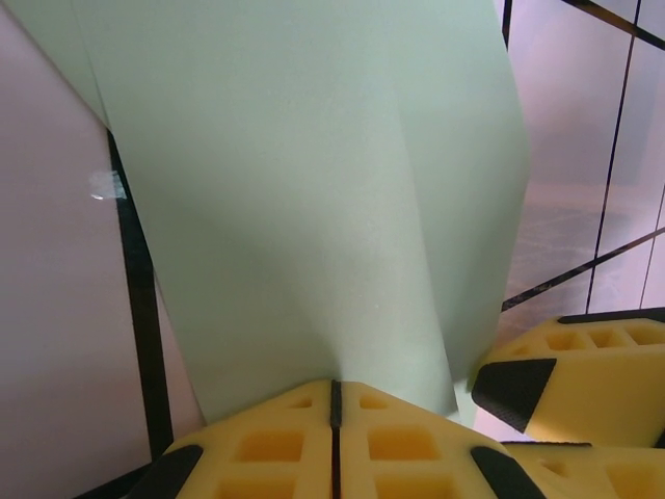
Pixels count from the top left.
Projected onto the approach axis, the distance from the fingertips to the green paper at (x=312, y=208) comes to 0.008 metres.
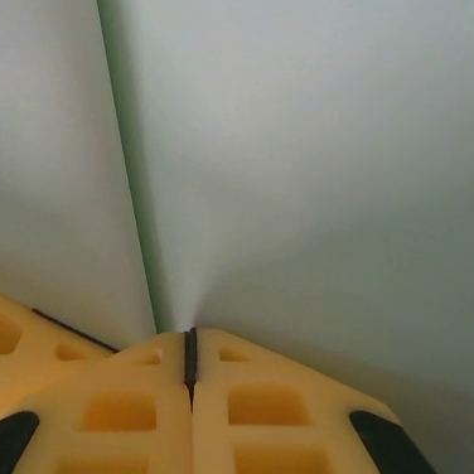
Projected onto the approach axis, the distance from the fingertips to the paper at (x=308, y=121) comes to 0.006 metres.
